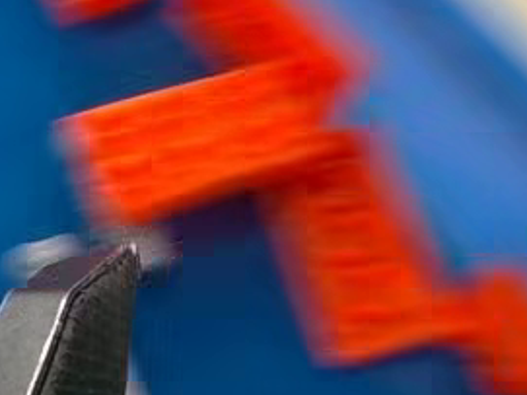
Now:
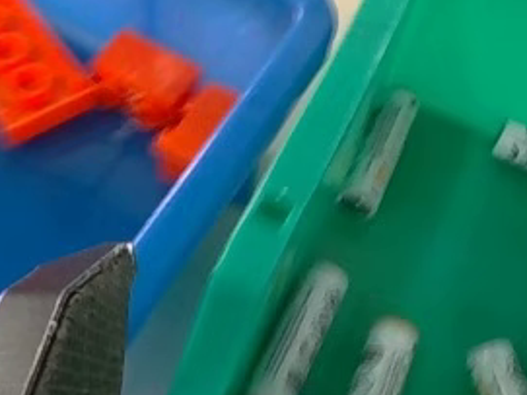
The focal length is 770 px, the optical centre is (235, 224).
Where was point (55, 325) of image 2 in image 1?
on the gripper
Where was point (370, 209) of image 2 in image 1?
out of view
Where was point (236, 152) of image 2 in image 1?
out of view
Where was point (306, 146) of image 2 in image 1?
out of view
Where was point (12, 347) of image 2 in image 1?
on the gripper
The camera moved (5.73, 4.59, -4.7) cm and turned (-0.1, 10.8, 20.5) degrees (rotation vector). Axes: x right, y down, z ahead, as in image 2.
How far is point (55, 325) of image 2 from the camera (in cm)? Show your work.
In image 1: it moves with the camera, so can't triangulate
Depth: about 7.2 cm
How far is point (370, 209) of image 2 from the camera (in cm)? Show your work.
In image 1: out of view, so can't triangulate
Depth: about 24.1 cm
